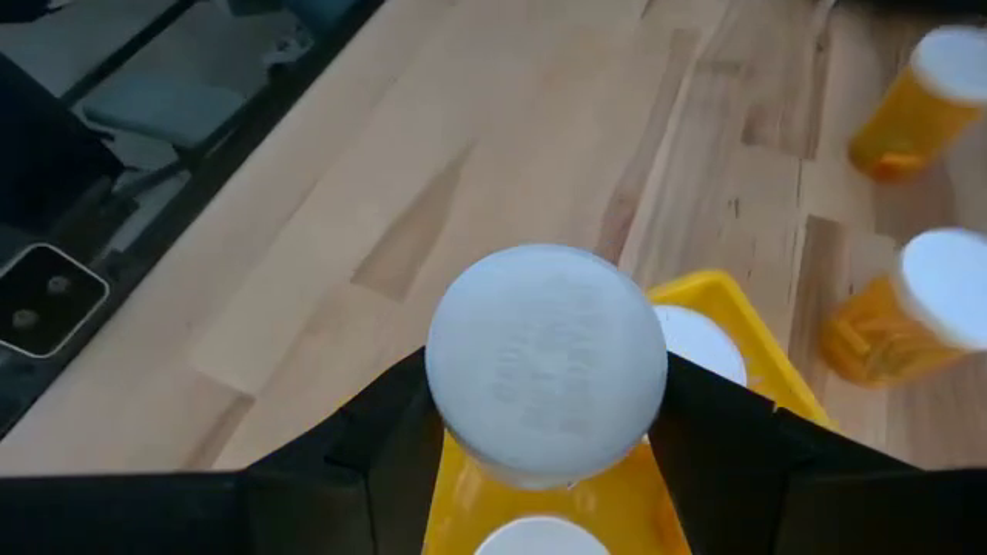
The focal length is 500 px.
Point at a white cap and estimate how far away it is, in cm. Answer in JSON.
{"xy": [546, 359], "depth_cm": 9.0}
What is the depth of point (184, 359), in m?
0.24
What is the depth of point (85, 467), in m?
0.21
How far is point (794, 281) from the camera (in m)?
0.25
